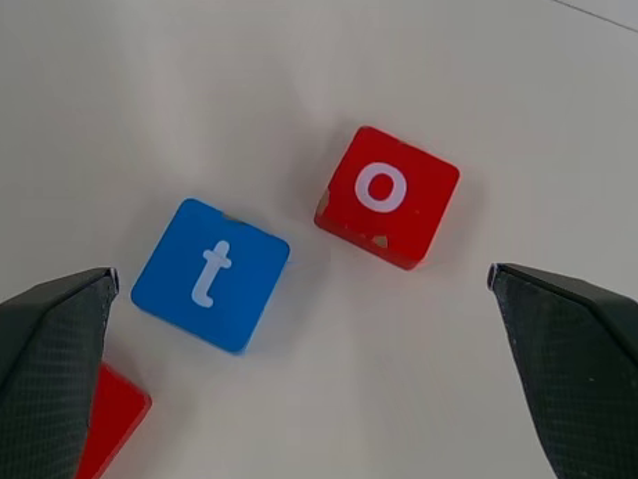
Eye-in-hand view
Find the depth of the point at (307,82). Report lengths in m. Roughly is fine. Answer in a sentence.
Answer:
The camera sees the point at (307,82) at a depth of 0.19 meters.
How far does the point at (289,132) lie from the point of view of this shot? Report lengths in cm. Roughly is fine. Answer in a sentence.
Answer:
The point at (289,132) has a depth from the camera of 18 centimeters.
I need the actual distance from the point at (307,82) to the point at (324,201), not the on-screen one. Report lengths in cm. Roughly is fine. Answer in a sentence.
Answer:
Measured in 3D, the distance from the point at (307,82) to the point at (324,201) is 5 centimeters.
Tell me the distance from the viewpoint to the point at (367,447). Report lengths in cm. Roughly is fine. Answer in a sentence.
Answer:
The estimated depth of the point at (367,447) from the camera is 15 centimeters.
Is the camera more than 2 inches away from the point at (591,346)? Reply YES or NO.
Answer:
YES
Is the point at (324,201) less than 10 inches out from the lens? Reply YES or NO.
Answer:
YES
